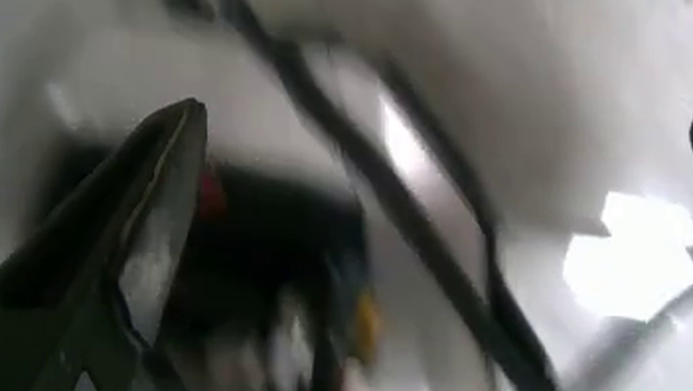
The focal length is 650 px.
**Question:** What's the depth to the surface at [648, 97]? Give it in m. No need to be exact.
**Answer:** 0.60 metres

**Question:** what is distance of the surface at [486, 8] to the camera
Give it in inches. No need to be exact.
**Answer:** 24 inches

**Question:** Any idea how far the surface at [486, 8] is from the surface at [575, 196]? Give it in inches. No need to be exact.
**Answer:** 8 inches

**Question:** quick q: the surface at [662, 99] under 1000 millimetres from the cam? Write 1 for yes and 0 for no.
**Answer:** 1

